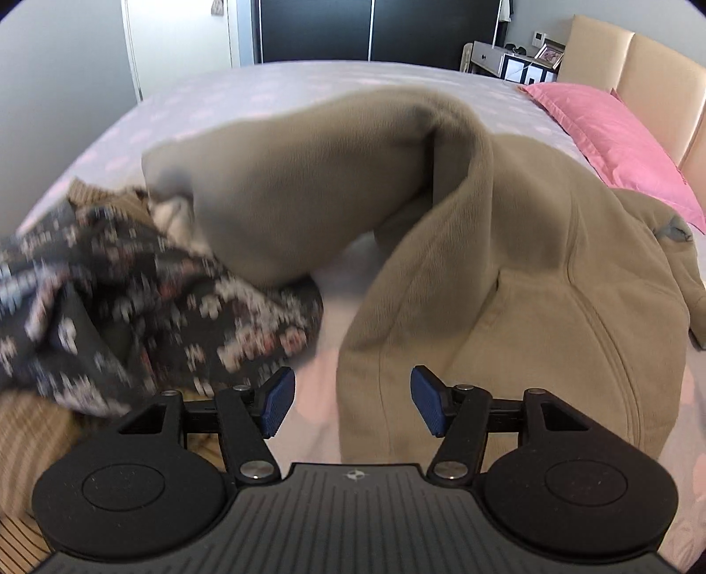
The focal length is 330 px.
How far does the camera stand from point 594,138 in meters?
0.723

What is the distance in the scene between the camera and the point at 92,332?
0.450ft

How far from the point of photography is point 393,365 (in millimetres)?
257

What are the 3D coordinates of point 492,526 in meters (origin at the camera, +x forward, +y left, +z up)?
(0.043, -0.024, -0.040)

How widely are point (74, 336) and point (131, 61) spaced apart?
2.697 meters

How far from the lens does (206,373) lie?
230mm

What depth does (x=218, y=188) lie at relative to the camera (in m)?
0.251

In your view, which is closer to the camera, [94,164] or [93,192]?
[93,192]

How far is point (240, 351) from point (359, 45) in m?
2.373

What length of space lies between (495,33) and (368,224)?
254.2cm

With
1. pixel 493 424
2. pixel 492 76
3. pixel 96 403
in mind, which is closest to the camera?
pixel 493 424

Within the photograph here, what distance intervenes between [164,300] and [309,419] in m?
0.151

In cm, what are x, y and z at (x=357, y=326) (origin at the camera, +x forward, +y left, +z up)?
(25.6, -0.1, -2.3)

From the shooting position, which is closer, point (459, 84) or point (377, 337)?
point (377, 337)

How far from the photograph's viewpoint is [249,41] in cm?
166.4

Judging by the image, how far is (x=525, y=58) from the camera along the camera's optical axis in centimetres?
130.4

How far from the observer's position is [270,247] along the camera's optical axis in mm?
281

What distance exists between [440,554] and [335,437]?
23.1 cm

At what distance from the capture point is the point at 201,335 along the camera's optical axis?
23.9cm

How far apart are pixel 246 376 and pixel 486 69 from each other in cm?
203.2

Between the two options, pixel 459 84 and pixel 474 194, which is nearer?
pixel 474 194

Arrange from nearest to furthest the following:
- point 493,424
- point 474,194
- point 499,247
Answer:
point 493,424 → point 474,194 → point 499,247

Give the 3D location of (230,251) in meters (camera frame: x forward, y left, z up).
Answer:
(0.288, 0.116, 0.042)
